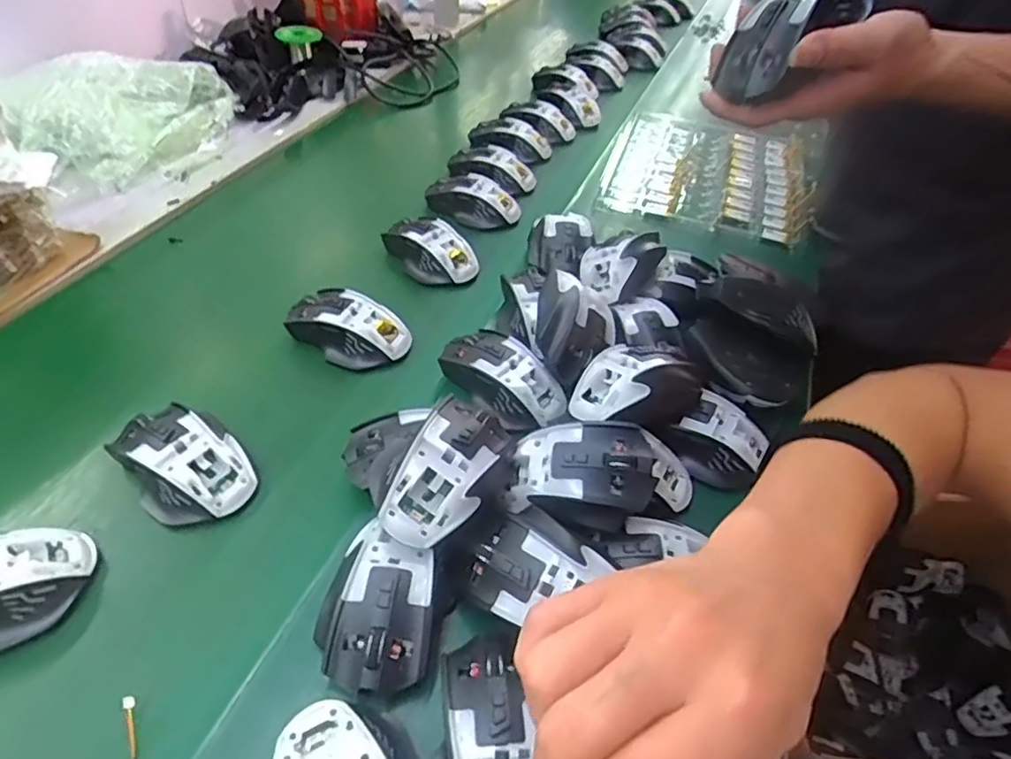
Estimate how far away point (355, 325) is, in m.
0.542
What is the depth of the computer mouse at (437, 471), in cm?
40.5
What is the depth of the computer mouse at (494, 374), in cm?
51.4
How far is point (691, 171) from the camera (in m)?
0.830
